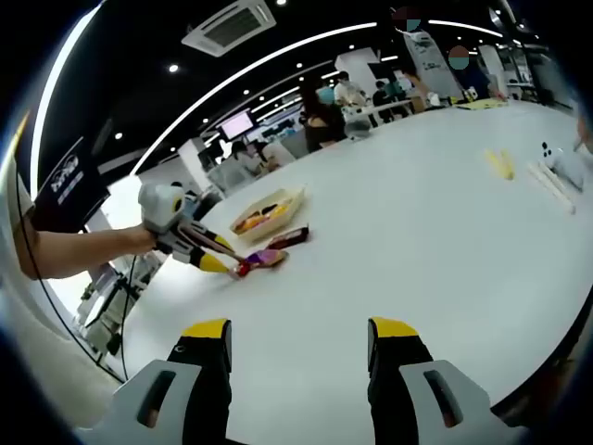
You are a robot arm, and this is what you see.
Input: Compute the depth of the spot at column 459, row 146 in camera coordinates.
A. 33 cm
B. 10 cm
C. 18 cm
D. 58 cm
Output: A.
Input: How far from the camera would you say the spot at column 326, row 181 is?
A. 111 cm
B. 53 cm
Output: B.
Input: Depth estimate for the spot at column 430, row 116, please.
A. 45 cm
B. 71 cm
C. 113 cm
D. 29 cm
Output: B.
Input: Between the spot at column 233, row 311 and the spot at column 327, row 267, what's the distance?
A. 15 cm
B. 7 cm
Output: A.
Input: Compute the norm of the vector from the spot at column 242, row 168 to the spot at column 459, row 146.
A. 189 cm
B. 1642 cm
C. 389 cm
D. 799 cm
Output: A.
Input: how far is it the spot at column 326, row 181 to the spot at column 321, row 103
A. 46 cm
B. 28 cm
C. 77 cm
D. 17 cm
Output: C.
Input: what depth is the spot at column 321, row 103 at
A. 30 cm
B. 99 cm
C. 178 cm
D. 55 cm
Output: B.
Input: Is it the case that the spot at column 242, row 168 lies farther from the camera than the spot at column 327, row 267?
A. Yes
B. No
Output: A.
